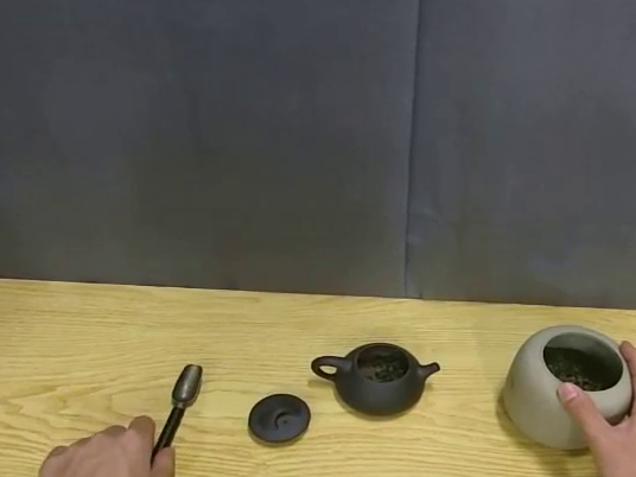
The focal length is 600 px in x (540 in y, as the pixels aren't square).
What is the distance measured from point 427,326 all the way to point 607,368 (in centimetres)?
20.3

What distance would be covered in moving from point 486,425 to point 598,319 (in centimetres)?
21.7

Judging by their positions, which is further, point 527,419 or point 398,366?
point 398,366

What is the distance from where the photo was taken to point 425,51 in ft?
1.680

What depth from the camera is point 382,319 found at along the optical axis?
682mm

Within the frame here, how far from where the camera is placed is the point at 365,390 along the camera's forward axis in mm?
582

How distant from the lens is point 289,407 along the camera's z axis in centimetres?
57.5

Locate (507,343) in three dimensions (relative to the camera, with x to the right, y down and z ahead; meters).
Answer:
(0.212, 0.130, 0.642)

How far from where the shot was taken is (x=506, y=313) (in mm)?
674

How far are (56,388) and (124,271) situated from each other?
15.5 centimetres

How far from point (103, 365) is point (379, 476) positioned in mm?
313

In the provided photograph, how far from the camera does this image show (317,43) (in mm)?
515

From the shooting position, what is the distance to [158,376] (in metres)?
0.635

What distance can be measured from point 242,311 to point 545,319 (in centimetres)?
35.6

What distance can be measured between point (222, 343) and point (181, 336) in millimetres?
47

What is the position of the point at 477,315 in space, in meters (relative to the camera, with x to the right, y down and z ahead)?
(0.186, 0.098, 0.673)

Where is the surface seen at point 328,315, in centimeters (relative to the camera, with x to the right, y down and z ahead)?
(1.2, 9.9, 69.0)

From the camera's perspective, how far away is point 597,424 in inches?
17.88

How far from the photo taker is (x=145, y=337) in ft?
2.222
